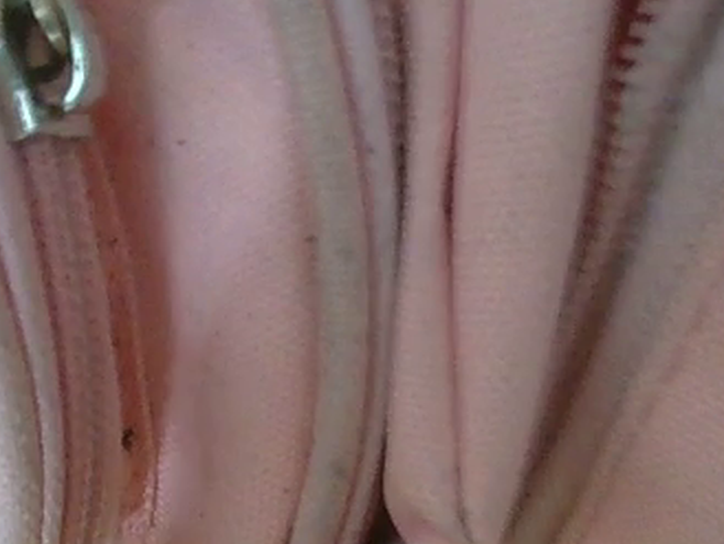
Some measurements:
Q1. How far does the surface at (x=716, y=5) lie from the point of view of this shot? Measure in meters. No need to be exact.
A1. 0.08 meters

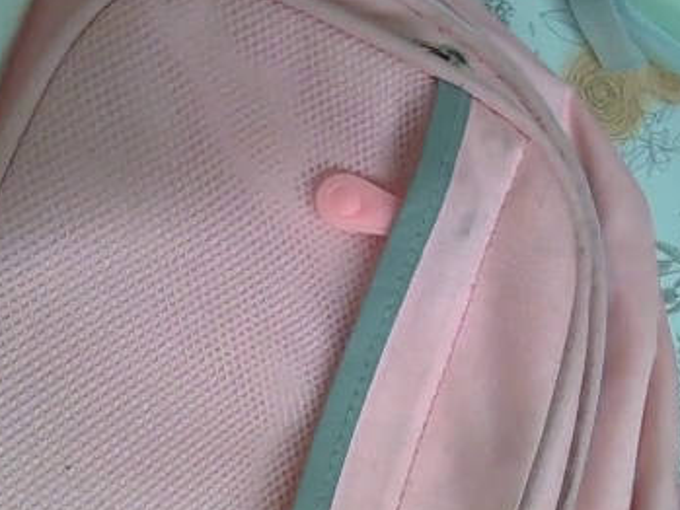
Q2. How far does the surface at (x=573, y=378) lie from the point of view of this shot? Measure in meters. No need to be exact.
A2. 0.21 meters

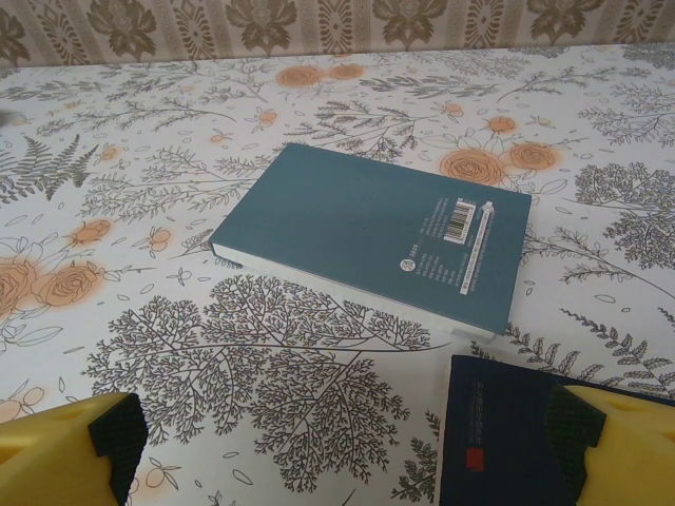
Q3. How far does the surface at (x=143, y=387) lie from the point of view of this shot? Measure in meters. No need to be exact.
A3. 0.18 meters

